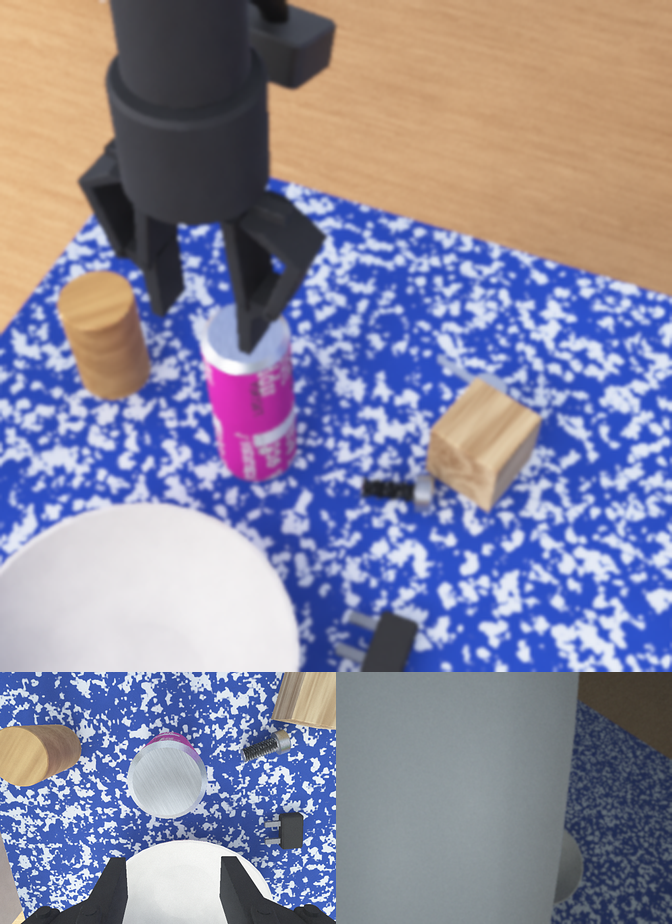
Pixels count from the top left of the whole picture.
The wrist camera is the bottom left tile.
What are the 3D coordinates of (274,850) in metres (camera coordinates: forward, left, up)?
(0.331, -0.132, -0.064)

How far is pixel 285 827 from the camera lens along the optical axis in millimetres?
308

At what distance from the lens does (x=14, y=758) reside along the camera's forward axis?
220mm

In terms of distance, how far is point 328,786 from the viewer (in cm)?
30.7

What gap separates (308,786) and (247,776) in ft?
0.23

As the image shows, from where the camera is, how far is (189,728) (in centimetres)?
29.2

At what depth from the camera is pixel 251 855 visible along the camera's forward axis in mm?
334

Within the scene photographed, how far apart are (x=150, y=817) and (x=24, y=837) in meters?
0.16

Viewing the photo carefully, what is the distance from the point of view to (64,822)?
1.070ft

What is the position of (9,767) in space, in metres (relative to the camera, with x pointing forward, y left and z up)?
(0.222, 0.134, 0.026)

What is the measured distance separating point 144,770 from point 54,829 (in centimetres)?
21.1

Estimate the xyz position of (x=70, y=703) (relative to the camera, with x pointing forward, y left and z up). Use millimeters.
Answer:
(287, 106, 102)

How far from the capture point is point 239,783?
0.31 meters

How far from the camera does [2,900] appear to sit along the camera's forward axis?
73.6cm

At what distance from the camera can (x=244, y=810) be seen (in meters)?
0.32
